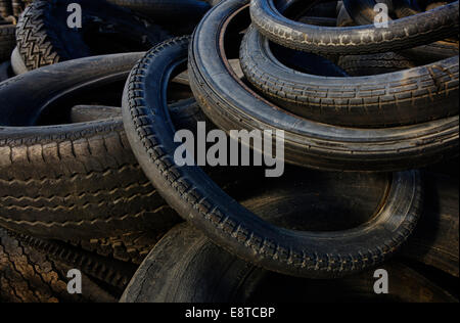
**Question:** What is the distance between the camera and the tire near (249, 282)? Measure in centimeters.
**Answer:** 115.2 cm.

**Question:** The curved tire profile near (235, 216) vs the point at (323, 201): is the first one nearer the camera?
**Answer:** Yes.

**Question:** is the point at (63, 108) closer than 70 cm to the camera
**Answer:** No.

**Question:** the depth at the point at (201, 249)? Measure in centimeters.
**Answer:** 114.0 cm.

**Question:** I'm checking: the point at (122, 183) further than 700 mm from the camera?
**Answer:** Yes.

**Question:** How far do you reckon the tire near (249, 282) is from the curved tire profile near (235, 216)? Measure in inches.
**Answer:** 6.5 in.

